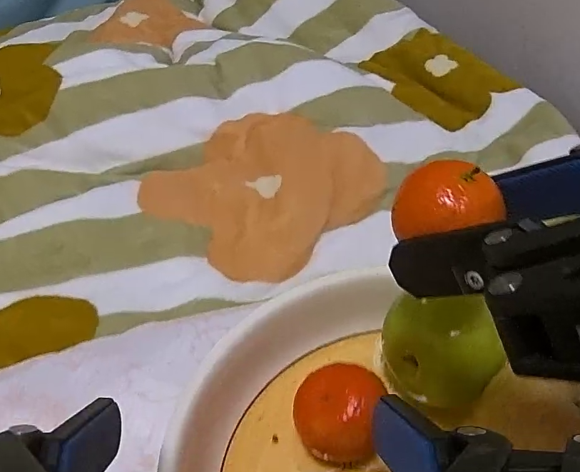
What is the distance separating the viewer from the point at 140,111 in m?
0.651

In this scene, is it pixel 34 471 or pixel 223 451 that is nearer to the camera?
pixel 34 471

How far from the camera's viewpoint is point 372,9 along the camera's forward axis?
0.869 m

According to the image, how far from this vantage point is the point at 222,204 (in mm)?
573

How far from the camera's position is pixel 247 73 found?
708mm

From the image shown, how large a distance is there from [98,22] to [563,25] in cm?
87.1

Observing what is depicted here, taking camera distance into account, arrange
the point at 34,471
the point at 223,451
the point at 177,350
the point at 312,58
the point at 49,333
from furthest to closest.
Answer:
the point at 312,58 > the point at 49,333 > the point at 177,350 > the point at 223,451 > the point at 34,471

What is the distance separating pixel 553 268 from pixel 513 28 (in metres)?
1.048

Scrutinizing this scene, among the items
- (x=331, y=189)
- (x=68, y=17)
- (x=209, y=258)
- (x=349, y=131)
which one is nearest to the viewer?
(x=209, y=258)

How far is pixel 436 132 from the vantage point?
0.669 m

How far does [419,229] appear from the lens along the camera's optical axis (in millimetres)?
155

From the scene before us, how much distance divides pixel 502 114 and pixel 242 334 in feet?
1.891

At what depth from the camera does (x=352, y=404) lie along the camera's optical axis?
190mm

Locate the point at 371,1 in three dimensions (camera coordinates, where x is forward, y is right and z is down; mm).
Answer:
(876, 148, -416)

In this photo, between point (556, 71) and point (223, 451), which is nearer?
point (223, 451)

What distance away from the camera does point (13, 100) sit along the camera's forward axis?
673 millimetres

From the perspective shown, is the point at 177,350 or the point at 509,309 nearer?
the point at 509,309

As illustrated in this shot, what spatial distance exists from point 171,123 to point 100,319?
29.0 centimetres

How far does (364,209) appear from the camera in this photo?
1.914ft

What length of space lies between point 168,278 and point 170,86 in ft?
0.975

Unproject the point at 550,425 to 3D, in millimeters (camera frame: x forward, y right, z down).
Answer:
(151, 86, 59)

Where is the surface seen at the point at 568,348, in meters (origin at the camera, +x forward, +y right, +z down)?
(0.084, 0.050, 0.019)

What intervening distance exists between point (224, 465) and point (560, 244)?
0.520 ft
